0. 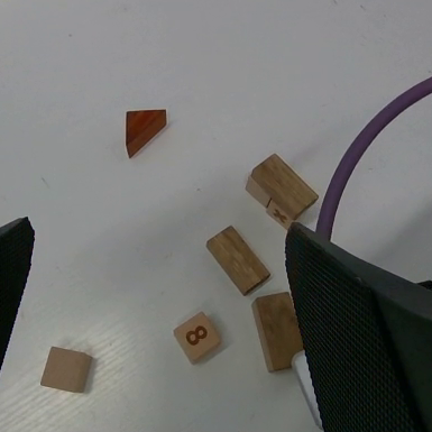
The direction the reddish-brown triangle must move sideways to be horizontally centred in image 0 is right.
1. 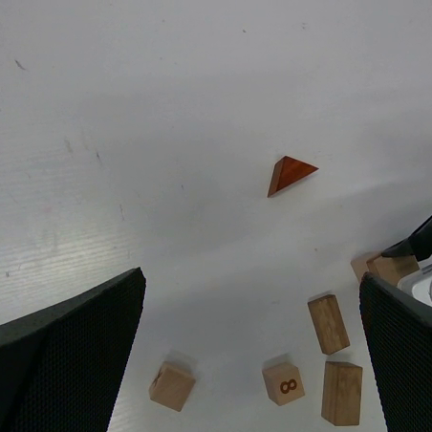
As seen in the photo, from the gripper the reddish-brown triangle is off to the right.
